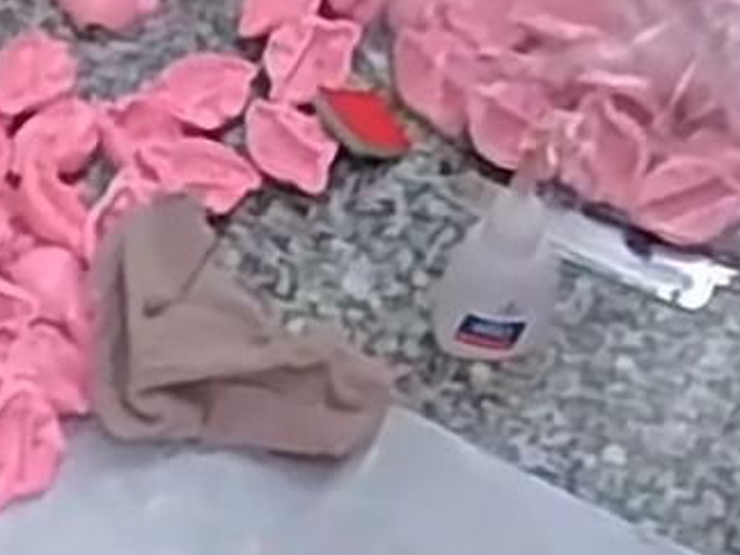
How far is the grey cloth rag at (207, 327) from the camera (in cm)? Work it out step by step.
Opposite edges: (88, 377), (392, 377)
True size ≈ 9.0 cm
Size in pixels = 392 − 88 = 304 px
Focal length ≈ 1750 px
Depth = focal length × true size ÷ size in pixels = 1750 × 9.0 ÷ 304 = 51.8 cm
